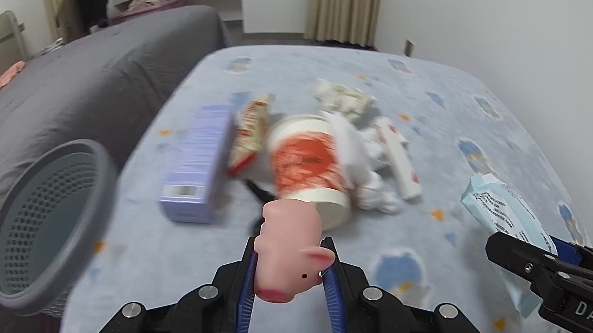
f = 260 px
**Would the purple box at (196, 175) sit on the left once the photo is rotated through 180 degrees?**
no

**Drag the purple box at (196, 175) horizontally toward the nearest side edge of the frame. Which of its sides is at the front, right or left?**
left

